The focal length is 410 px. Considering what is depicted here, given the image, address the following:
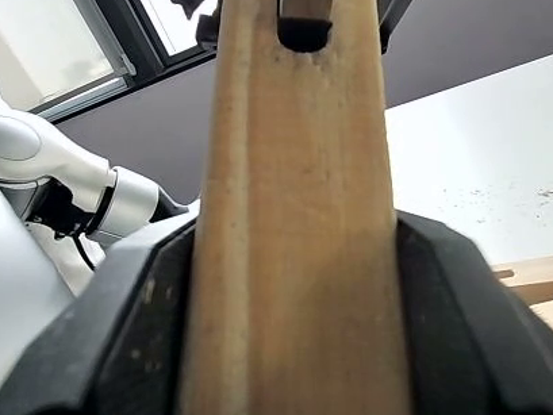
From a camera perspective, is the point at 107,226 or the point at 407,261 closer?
the point at 407,261

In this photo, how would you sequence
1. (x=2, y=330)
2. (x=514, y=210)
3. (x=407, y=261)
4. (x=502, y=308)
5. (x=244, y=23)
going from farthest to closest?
1. (x=514, y=210)
2. (x=2, y=330)
3. (x=244, y=23)
4. (x=407, y=261)
5. (x=502, y=308)

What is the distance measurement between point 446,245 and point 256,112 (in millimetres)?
50

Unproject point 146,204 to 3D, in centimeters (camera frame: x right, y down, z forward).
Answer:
(-11.4, -0.3, 37.1)

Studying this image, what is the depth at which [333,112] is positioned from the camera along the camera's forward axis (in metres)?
0.094

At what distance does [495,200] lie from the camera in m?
0.486

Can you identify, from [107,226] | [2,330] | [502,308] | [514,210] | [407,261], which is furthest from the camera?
[514,210]

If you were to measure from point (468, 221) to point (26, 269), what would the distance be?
0.438 metres

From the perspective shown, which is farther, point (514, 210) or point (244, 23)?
point (514, 210)

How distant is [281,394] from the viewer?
7.2 cm

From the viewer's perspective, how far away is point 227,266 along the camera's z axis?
0.080 m

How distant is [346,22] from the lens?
103mm

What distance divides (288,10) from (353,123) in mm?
30

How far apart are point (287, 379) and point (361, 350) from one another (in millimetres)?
14

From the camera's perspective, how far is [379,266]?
0.267 feet

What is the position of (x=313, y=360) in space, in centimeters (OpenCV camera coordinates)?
(0.7, 2.8, 7.5)

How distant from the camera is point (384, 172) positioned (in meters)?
0.090

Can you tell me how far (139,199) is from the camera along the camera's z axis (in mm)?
368

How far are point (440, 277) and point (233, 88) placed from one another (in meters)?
0.061

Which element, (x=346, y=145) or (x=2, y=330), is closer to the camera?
(x=346, y=145)

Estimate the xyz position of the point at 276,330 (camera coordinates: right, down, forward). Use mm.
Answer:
(0, 23, 76)

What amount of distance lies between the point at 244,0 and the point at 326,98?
0.035 m

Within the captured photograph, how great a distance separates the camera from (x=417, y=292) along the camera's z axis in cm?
7.5
